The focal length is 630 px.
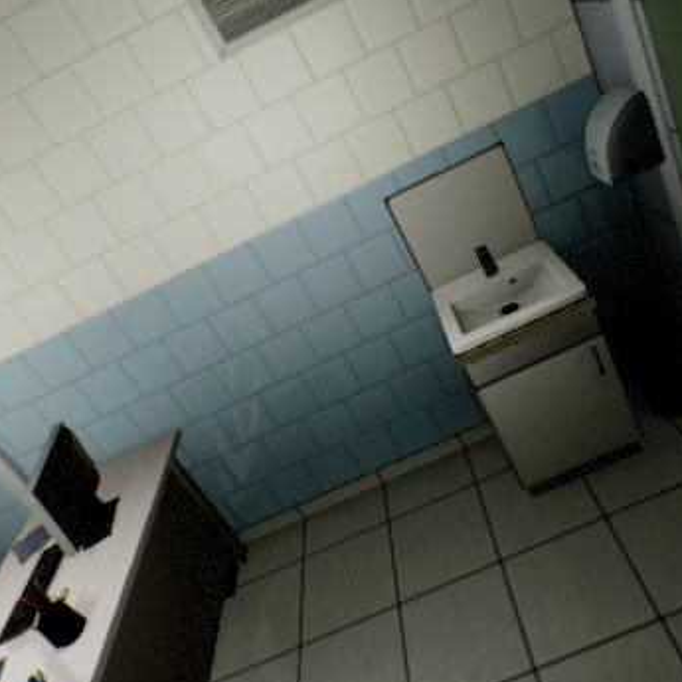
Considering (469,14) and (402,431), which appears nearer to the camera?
(469,14)

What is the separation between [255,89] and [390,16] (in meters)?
0.65

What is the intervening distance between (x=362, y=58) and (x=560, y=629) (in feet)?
7.98

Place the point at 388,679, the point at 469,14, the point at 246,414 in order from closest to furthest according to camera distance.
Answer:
the point at 469,14, the point at 388,679, the point at 246,414

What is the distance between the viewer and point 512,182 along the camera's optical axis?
2.84m

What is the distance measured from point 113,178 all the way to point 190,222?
0.37 meters

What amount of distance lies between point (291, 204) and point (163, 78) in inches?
29.8

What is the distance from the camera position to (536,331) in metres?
2.51

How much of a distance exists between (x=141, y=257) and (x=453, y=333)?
58.6 inches

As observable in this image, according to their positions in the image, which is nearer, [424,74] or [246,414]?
[424,74]

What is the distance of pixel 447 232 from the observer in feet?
9.70

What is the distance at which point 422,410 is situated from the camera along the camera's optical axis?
11.4 feet

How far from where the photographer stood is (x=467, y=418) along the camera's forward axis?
3.50 metres

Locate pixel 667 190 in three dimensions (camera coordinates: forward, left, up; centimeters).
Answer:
(242, -133, 61)

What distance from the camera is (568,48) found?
2564 millimetres

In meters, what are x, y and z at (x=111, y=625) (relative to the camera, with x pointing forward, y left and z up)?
(2.46, 0.80, -0.99)

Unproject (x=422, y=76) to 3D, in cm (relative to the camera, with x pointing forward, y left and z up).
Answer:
(262, -35, 116)

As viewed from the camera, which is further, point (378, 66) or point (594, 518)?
point (594, 518)

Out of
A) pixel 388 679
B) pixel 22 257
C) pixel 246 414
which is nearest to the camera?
pixel 388 679

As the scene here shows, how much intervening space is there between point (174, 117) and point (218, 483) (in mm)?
1983

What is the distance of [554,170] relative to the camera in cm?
283

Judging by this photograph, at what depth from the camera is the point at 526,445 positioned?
9.43 feet

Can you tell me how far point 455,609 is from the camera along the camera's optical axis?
9.27ft
